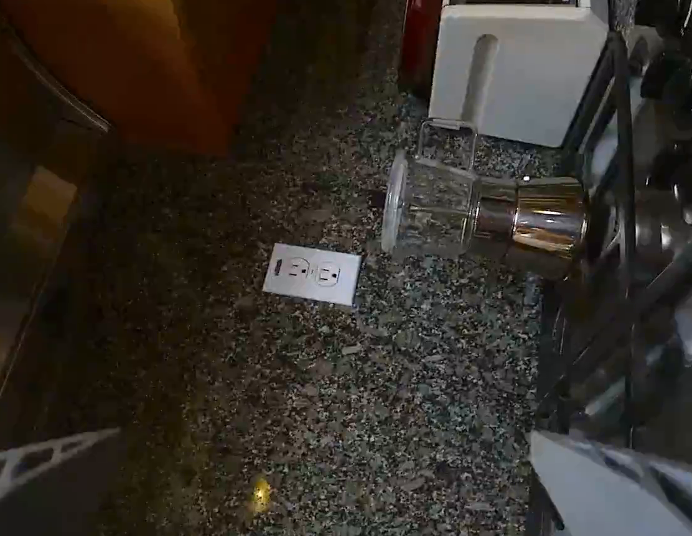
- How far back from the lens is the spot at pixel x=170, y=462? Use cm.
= 65.5
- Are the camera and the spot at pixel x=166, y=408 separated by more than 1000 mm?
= No.
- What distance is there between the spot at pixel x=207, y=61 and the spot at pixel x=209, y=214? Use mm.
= 196
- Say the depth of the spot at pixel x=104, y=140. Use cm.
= 80.8
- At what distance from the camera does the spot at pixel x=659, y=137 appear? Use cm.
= 41.7
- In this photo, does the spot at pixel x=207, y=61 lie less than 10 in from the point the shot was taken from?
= No.
